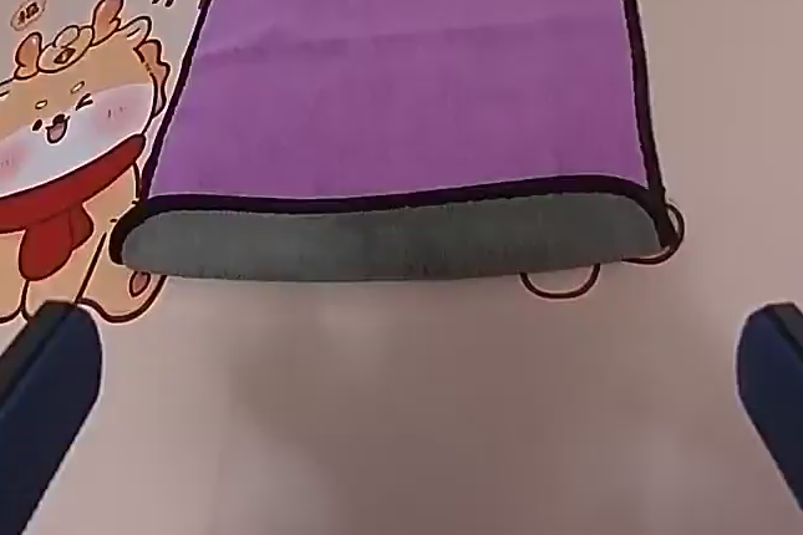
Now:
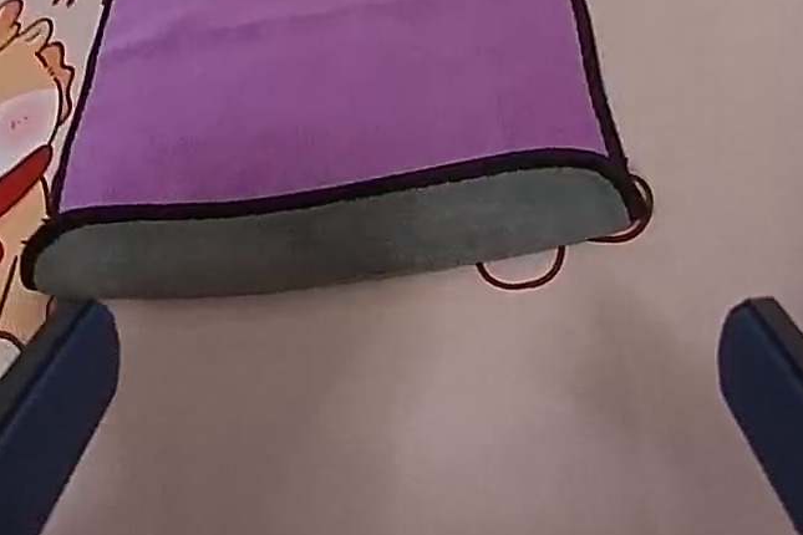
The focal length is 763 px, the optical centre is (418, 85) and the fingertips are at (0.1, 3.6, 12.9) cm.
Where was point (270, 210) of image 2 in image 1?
[340, 210]
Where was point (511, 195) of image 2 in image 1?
[554, 216]
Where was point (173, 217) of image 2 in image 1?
[252, 209]
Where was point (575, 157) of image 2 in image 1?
[617, 185]
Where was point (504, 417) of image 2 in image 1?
[534, 411]
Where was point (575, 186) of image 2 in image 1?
[613, 212]
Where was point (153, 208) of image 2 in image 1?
[235, 200]
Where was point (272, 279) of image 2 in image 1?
[337, 271]
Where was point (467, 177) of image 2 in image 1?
[519, 195]
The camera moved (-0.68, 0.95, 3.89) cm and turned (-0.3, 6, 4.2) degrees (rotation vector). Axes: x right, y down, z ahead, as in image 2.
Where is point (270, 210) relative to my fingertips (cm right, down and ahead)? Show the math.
Same point in image 1: (340, 210)
Lens distortion: small
With the camera's turn undone = (340, 210) rotated by (0.3, -6, -4.2) degrees = (268, 216)
Shift in y = 216 − 210 = 6 px, too small to triangulate
Depth by eye ≈ 34.8 cm
Right of the camera ≈ -6.9 cm
Down from the camera ≈ 5.8 cm
From the fingertips = (right, down, depth) − fingertips = (-6.9, 5.8, 34.8) − (0.1, 3.6, 12.9) = (-7.0, 2.2, 21.9) cm
Would the fingertips close on that exact spot? no
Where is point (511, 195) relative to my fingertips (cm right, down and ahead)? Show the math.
Same point in image 1: (554, 216)
Lens distortion: too large to triangulate
Depth by eye ≈ 32.6 cm
Right of the camera = (x − centre x) × depth / focal length = (511 − 418) × 32.6 / 763 = 4.0 cm
Down from the camera = (y − centre y) × depth / focal length = (195 − 85) × 32.6 / 763 = 4.7 cm
From the fingertips = (right, down, depth) − fingertips = (4.0, 4.7, 32.6) − (0.1, 3.6, 12.9) = (3.9, 1.1, 19.7) cm
Would the fingertips close on that exact spot? no
